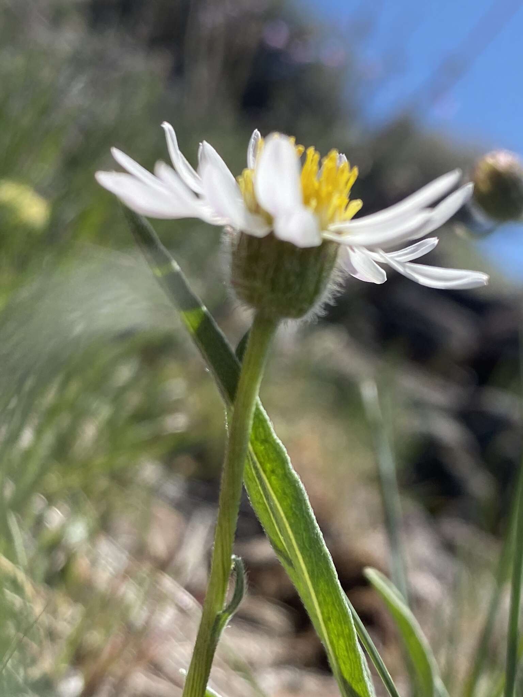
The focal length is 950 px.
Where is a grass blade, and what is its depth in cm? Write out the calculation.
Pixel: (387, 484)
Opposite edges: (370, 380), (408, 603)
Apparent span = sqrt((408 - 370)^2 + (603 - 380)^2) = 226 px
Actual span: about 3.3 cm
Distance = focal length * actual span / apparent span = 950 * 3.3 / 226 = 13.9 cm
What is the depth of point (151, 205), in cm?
7.5
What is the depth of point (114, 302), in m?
0.089
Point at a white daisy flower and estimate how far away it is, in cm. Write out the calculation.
Pixel: (299, 204)
Opposite edges: (98, 173), (486, 276)
Apparent span = sqrt((486 - 98)^2 + (276 - 173)^2) = 401 px
Actual span: about 3.4 cm
Distance = focal length * actual span / apparent span = 950 * 3.4 / 401 = 8.1 cm
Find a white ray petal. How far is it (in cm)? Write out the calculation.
Pixel: (407, 203)
Opposite edges: (332, 229), (459, 179)
Apparent span = sqrt((459 - 332)^2 + (229 - 179)^2) = 136 px
Actual span: about 1.1 cm
Distance = focal length * actual span / apparent span = 950 * 1.1 / 136 = 7.7 cm
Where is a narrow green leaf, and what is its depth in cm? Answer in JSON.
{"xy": [235, 596], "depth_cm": 7.9}
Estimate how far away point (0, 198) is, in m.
0.193
